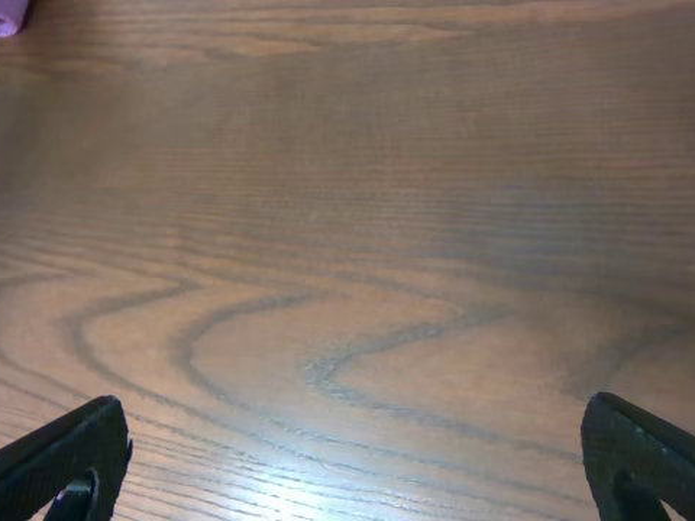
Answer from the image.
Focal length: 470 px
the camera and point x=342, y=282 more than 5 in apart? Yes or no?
Yes
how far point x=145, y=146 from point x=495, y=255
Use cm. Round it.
27 cm
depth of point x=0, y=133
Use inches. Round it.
16 in
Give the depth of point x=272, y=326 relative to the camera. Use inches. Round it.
11 in
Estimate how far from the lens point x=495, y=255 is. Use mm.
255 mm
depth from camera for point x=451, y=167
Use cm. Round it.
28 cm
